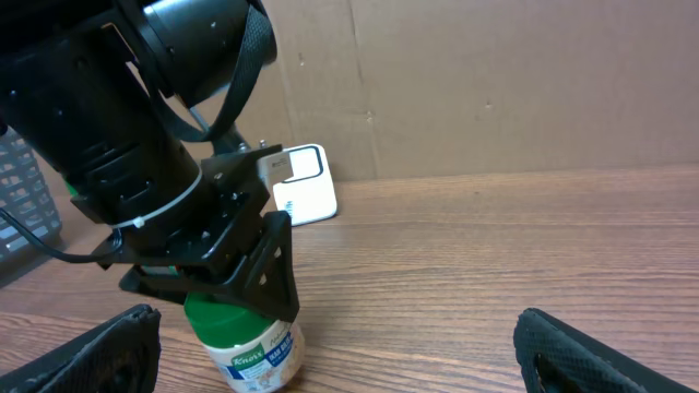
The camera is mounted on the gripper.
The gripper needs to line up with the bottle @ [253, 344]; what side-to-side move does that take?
0.062 metres to the left, roughly.
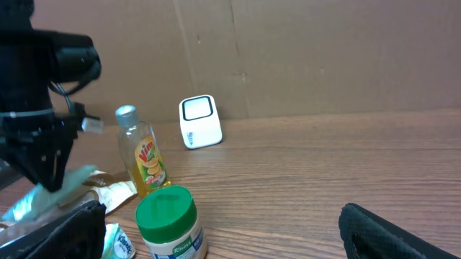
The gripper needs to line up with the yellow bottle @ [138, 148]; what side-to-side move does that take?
0.143 metres to the left, roughly.
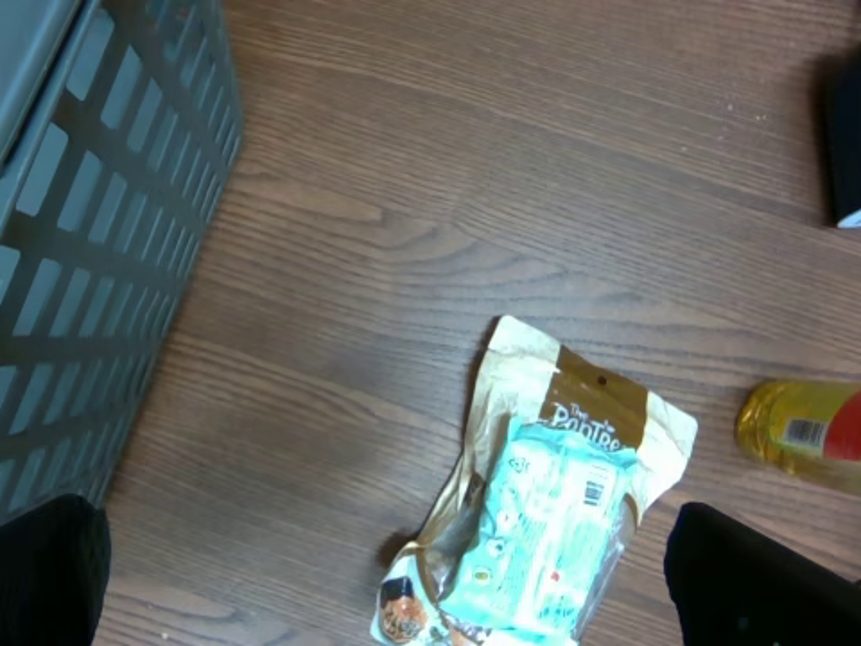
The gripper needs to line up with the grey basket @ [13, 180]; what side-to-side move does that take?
0.089 metres to the left, roughly.
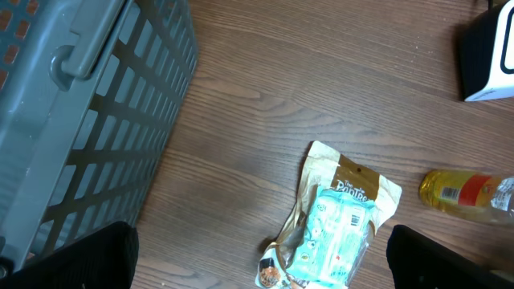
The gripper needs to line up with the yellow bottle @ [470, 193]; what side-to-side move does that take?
0.257 metres to the right, roughly.
